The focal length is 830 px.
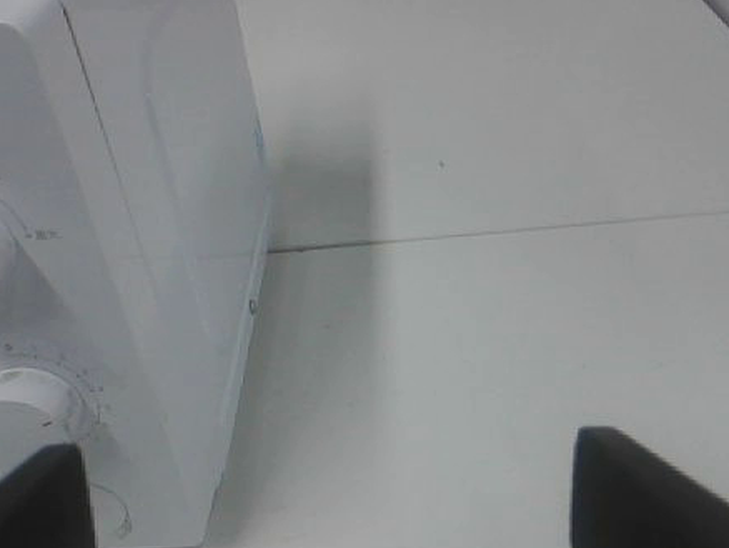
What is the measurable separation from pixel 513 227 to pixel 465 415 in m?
0.16

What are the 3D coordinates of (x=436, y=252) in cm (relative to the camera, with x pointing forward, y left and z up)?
(53.4, -4.6, 1.4)

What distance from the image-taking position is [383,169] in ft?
2.01

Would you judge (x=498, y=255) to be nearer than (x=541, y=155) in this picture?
Yes

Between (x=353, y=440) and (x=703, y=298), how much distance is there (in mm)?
213

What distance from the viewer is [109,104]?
27.8cm

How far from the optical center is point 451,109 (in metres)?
0.69

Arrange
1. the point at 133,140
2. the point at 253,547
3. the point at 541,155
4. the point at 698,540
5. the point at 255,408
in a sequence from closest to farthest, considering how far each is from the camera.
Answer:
the point at 698,540
the point at 133,140
the point at 253,547
the point at 255,408
the point at 541,155

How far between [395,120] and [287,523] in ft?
1.26

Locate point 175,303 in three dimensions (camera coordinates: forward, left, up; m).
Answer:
(0.336, 0.077, -0.012)

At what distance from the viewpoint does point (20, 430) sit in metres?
0.30

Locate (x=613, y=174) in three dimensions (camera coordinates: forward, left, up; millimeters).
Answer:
(589, -172, 69)

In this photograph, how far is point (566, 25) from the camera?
32.29 inches

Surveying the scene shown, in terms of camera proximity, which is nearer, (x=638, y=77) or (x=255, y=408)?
(x=255, y=408)

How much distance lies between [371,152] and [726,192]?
24.4cm

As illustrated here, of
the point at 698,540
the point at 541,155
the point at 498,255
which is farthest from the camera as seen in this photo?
the point at 541,155

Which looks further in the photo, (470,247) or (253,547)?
(470,247)

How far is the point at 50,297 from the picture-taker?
0.28m

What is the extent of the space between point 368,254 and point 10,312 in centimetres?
28.3

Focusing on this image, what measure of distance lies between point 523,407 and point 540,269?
0.11 metres

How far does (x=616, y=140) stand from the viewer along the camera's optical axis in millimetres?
628

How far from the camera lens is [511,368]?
45.1 centimetres

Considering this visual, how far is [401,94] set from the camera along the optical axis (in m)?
0.72
